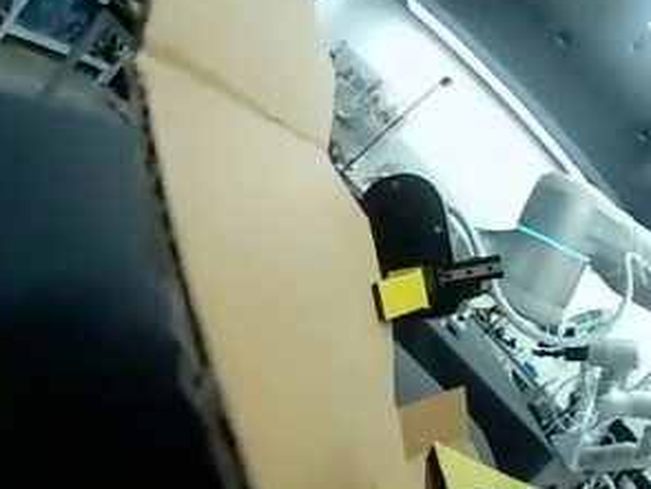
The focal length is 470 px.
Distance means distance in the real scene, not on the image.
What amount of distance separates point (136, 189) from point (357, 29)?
4869 millimetres

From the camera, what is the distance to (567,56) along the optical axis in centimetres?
390.4

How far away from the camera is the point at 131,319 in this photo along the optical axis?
0.26m

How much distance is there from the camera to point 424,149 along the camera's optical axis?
4.66 metres

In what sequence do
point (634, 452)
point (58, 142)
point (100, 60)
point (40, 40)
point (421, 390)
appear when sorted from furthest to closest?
point (100, 60) > point (40, 40) > point (634, 452) > point (421, 390) > point (58, 142)

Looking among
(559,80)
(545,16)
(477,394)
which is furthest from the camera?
(559,80)

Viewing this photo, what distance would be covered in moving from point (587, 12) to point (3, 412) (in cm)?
414.1

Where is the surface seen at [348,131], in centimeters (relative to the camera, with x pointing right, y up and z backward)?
(22.5, 118.0, -475.9)

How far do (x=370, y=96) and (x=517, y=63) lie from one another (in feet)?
5.07

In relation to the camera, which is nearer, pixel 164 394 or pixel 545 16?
pixel 164 394

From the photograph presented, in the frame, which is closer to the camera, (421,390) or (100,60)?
(421,390)

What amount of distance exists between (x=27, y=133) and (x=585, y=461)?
2.09 meters

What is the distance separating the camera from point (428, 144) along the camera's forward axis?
464.9 centimetres

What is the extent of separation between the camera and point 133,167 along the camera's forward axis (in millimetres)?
448

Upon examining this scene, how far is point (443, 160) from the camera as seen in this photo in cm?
463.3

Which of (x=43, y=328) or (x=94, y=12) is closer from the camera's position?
(x=43, y=328)

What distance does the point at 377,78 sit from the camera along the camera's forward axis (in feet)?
15.42

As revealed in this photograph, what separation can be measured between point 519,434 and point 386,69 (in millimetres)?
4271

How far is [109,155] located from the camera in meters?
0.42

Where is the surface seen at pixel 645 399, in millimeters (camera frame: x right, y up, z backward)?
(1035, -495, -1193)

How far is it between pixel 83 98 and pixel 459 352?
2.69 m

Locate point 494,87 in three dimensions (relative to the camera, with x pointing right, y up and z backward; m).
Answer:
(1.706, 1.670, -4.417)

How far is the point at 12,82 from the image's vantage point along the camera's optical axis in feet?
6.24
